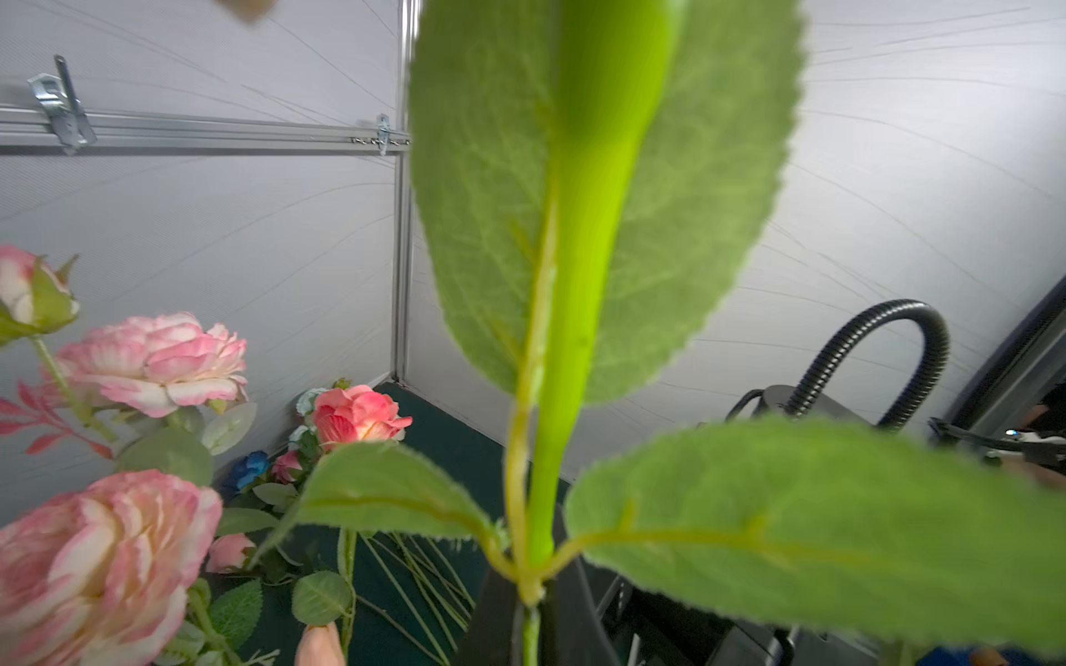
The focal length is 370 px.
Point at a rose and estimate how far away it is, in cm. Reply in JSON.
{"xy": [157, 366], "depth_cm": 16.8}
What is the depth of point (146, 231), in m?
0.481
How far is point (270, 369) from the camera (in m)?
0.699
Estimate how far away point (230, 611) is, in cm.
22.0
